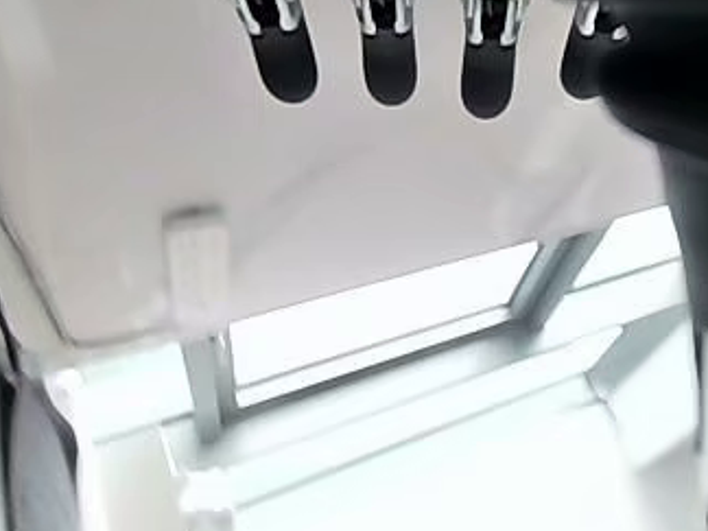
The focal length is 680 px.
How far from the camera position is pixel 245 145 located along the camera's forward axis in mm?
788

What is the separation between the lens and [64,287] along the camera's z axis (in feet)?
2.902

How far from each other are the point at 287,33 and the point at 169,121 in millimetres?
601

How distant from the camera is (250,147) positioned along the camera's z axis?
0.794 metres

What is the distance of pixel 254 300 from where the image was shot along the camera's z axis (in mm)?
1057

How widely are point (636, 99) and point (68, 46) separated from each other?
65.3 centimetres

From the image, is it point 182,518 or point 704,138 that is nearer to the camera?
point 704,138

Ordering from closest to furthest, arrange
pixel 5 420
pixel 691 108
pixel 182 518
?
pixel 691 108 → pixel 5 420 → pixel 182 518

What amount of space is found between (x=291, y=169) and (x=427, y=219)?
0.271m

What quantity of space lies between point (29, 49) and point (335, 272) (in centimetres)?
54.2

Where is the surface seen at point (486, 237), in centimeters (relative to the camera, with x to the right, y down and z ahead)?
(22.3, -5.1, 114.7)

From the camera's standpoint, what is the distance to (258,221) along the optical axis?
0.906 meters

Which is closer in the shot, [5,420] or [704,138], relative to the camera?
[704,138]

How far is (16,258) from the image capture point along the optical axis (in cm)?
79.7

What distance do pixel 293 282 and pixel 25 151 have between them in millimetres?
429

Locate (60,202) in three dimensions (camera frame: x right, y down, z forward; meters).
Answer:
(-0.297, -0.068, 0.769)

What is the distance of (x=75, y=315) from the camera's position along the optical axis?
0.936 m

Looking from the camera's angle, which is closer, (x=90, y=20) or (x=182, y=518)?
(x=90, y=20)

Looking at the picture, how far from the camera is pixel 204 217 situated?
86.0 cm

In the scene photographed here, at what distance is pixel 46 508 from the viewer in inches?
22.45

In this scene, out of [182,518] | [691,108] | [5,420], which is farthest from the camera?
[182,518]

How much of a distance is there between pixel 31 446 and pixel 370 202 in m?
0.510

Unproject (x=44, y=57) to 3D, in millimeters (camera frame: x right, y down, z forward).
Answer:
(-257, -178, 630)
